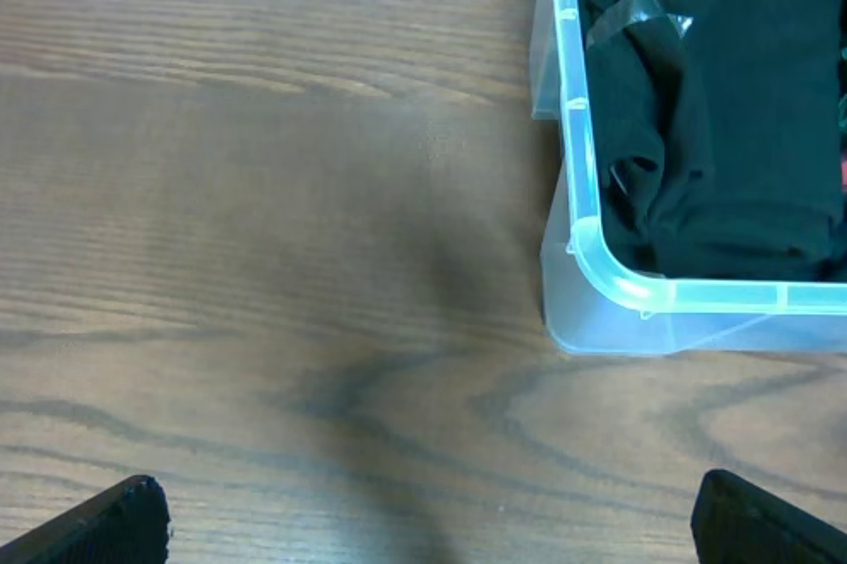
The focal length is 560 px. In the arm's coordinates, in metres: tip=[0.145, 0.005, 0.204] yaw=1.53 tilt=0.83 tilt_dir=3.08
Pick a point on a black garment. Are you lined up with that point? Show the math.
Black garment: pixel (712, 101)
Spot straight below the gripper: (404, 515)
Error right in the image ≈ 0.127 m
Error up in the image ≈ 0.166 m
Image right, in the arm's axes = (cos(yaw), sin(yaw)) = (cos(1.53), sin(1.53)) = (0.041, 0.999)
Image up, in the arm's axes = (-sin(yaw), cos(yaw)) = (-0.999, 0.041)
Move = error right × image right + error up × image up = 0.127 × (0.041, 0.999) + 0.166 × (-0.999, 0.041) = (-0.161, 0.134) m
New position = tip + move = (0.145, 0.005) + (-0.161, 0.134) = (-0.016, 0.139) m
Distance to move = √((-0.161)² + 0.134²) = 0.209 m
Lined up (within 0.02 m)? 0.209 ≥ 0.02, so no
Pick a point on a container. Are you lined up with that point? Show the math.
Container: pixel (842, 313)
Spot straight below the gripper: (404, 515)
Error right in the image ≈ 0.163 m
Error up in the image ≈ 0.072 m
Image right, in the arm's axes = (cos(yaw), sin(yaw)) = (cos(1.53), sin(1.53)) = (0.041, 0.999)
Image up, in the arm's axes = (-sin(yaw), cos(yaw)) = (-0.999, 0.041)
Move = error right × image right + error up × image up = 0.163 × (0.041, 0.999) + 0.072 × (-0.999, 0.041) = (-0.065, 0.166) m
New position = tip + move = (0.145, 0.005) + (-0.065, 0.166) = (0.080, 0.171) m
Distance to move = √((-0.065)² + 0.166²) = 0.178 m
Lined up (within 0.02 m)? 0.178 ≥ 0.02, so no
